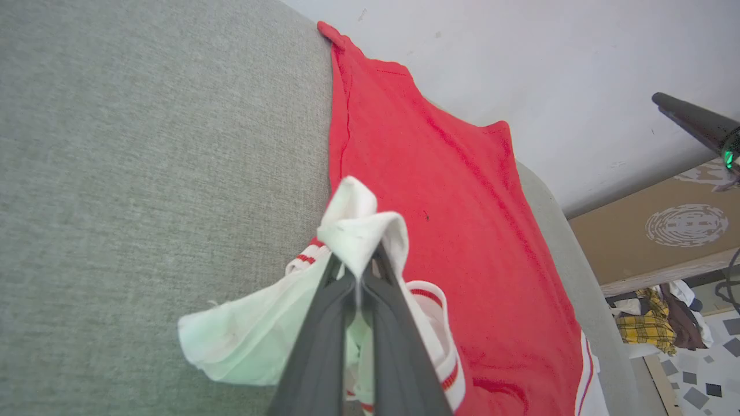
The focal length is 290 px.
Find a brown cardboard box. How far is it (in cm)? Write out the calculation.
Location: (659, 237)
Edges: (647, 188), (684, 277)
Apparent span = √((684 − 647)² + (277 − 188)²) = 96 px
Real span ≈ 25.9 cm
Distance = focal length × real span ÷ apparent span = 290 × 25.9 ÷ 96 = 78.2 cm
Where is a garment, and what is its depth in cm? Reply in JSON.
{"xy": [432, 162], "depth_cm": 28.3}
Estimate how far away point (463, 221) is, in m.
0.27
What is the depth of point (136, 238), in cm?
11.2
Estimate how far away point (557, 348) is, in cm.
26.5
